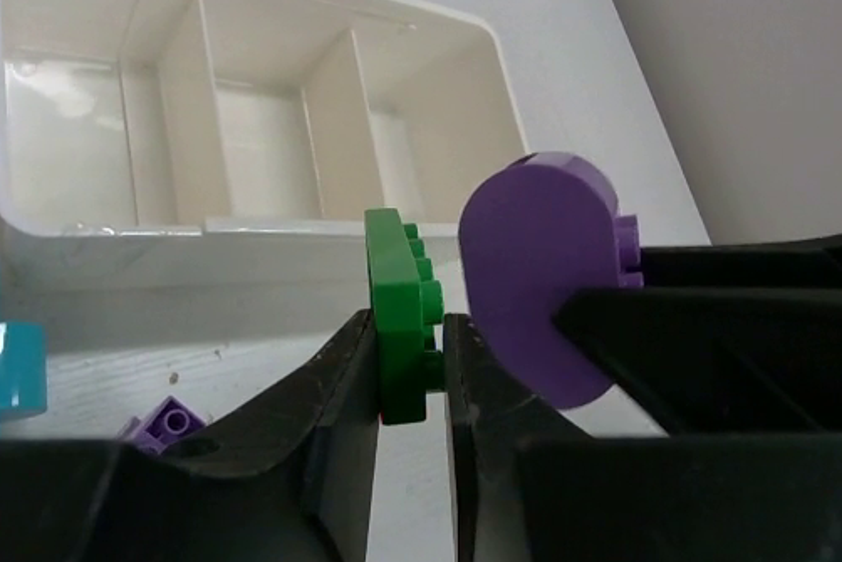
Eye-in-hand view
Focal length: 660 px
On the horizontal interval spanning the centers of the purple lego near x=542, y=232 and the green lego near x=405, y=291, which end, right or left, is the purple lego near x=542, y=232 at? right
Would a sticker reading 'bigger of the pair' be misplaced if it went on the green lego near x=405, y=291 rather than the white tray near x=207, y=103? yes
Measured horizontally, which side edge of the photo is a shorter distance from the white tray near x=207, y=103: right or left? left
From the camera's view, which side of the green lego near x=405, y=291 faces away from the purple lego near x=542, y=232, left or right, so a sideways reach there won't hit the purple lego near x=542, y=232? left
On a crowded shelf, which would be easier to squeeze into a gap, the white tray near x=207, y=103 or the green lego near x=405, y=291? the green lego
